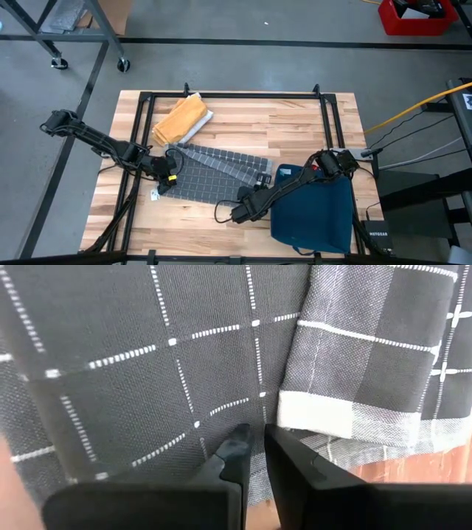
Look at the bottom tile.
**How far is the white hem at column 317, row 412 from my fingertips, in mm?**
32 millimetres

